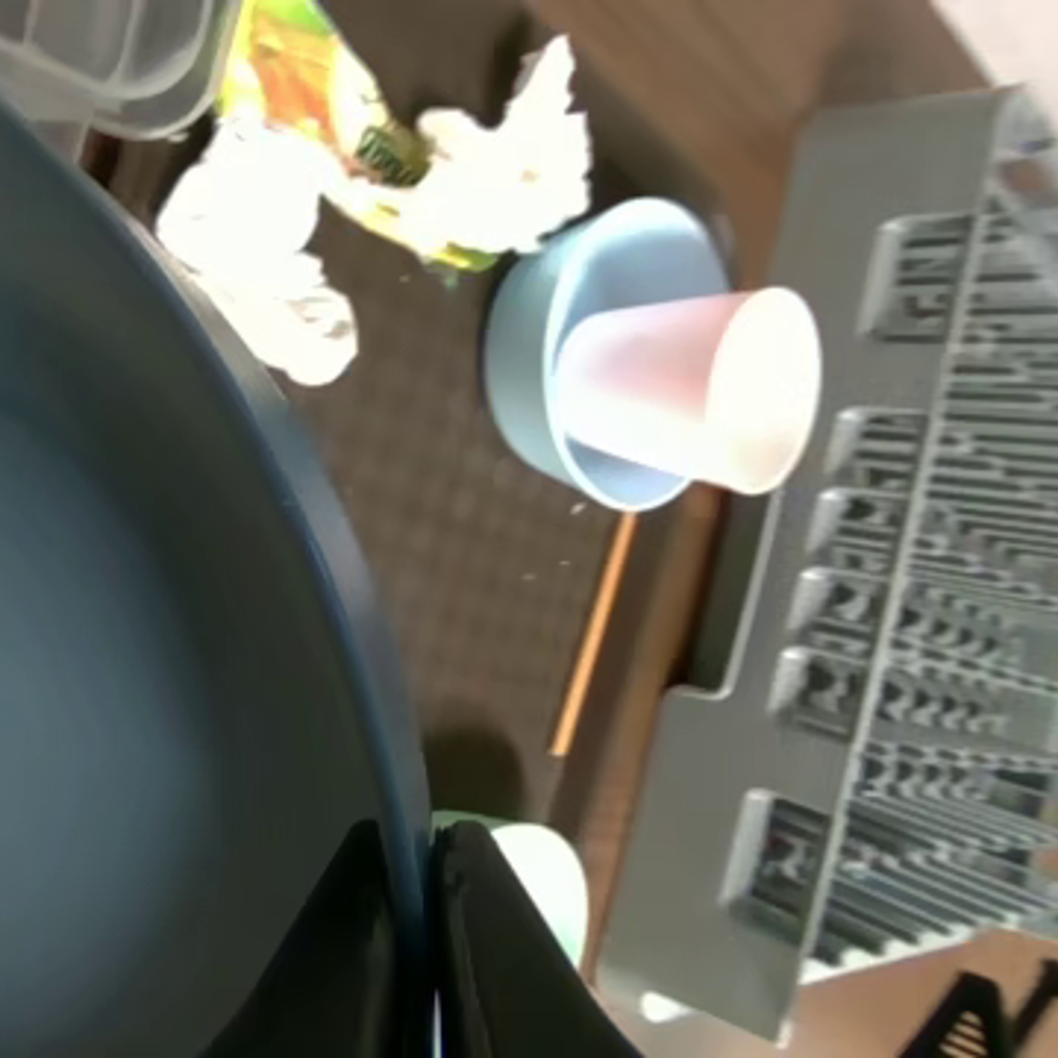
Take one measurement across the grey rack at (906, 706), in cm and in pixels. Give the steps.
Physical size ~ 44.1 cm
Edge pixels: (834, 974), (1047, 124)
Apparent size = sqrt((1047 - 834)**2 + (974 - 124)**2) = 876 px
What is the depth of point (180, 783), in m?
0.12
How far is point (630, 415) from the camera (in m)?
0.37
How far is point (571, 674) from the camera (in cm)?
44.5
